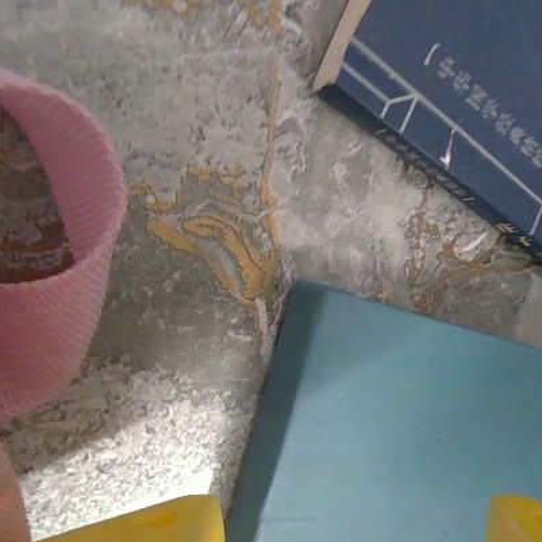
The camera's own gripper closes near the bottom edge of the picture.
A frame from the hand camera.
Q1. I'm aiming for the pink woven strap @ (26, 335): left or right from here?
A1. Left.

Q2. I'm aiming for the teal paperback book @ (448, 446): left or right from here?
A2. Right.

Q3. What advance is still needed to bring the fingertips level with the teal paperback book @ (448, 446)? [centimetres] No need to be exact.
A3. Around 4 cm.

